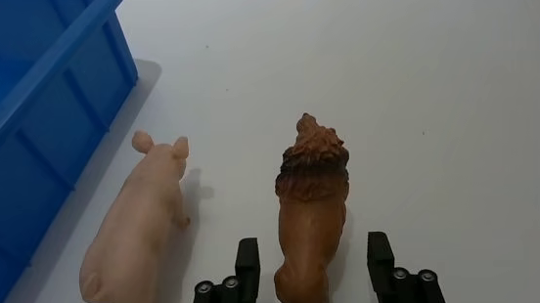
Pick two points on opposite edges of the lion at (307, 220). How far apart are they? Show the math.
True span ≈ 2.9 cm
Opposite edges: (278, 220), (345, 221)
Span in pixels = √((345 − 278)² + (221 − 220)²) = 67 px
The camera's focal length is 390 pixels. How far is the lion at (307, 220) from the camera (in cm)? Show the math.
Depth = focal length × true span / span in pixels = 390 × 2.9 / 67 = 16.9 cm
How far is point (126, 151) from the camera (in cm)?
25.1
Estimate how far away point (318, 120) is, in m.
0.271
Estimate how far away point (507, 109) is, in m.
0.278
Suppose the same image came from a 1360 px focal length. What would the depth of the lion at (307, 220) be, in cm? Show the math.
Depth = focal length × true span / span in pixels = 1360 × 2.9 / 67 = 58.9 cm
